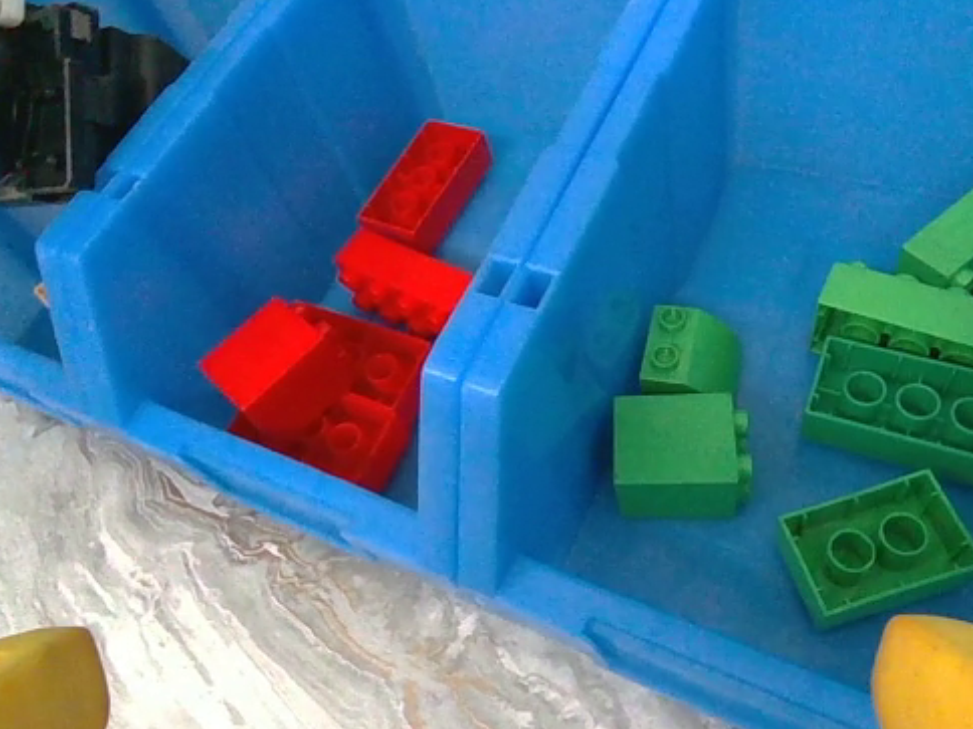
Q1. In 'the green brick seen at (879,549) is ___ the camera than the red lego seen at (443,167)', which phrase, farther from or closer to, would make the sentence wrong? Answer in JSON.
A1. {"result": "farther from"}

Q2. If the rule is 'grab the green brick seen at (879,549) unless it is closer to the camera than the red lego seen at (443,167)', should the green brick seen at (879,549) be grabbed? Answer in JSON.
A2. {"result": "no"}

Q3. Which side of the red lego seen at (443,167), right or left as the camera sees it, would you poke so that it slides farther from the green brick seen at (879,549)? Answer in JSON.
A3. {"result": "right"}

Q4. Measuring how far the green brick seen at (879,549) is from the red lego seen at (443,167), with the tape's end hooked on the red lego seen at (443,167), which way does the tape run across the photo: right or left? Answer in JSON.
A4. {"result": "right"}

